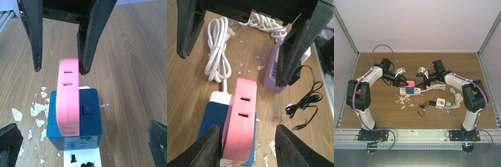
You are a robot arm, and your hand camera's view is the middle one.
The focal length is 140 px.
What distance separates the flat pink plastic plug near [241, 114] from the camera? Say it as you would aloud. ten centimetres
What is the distance between the camera and the spot at [257, 17]? Say it as you would aloud. forty centimetres
Depth to the spot at [248, 106], please. Say it as you would aloud. ten centimetres
